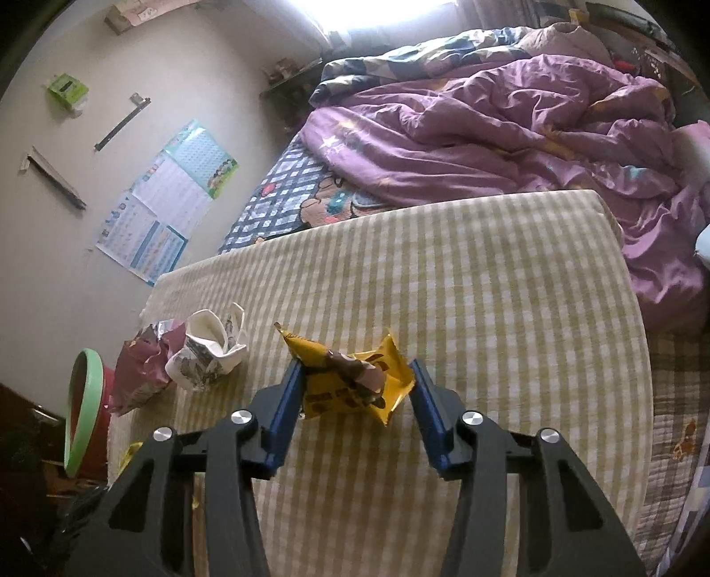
Question: Depth to the bag seen at (143, 367), please.
Answer: ~17.5 cm

Question: the spot at (270, 346) further from lens than the spot at (577, 367)
(yes/no)
Answer: yes

Question: Distance of the spot at (234, 156) from camera < 110 cm? (yes/no)
Answer: no

Question: The spot at (407, 287) or the spot at (511, 428), farther from camera?
Answer: the spot at (407, 287)

Question: The spot at (490, 504) or the spot at (378, 302): which one is farther away from the camera?
Answer: the spot at (378, 302)

